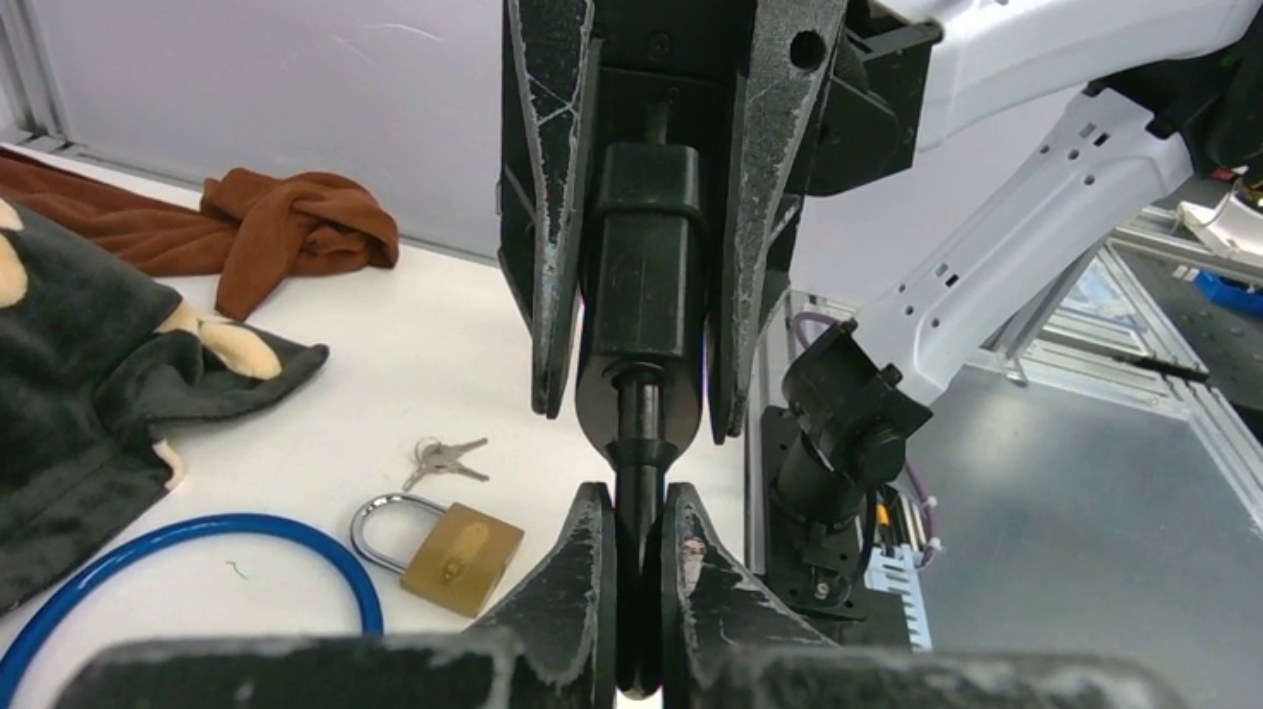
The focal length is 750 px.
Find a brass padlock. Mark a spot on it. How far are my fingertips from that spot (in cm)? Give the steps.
Where the fingertips would meet: at (644, 498), depth ≈ 14.9 cm
Brass padlock: at (452, 574), depth ≈ 44.1 cm
Forward = object depth − fingertip depth = 44.1 − 14.9 = 29.2 cm
Right of the fingertips ≈ -11.8 cm
Down from the fingertips ≈ 8.2 cm
Total distance = √(forward² + right² + down²) = √(29.2² + (-11.8)² + 8.2²) = 32.5 cm
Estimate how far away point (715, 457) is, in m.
0.591
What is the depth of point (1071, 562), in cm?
59.8
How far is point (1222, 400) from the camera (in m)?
0.867
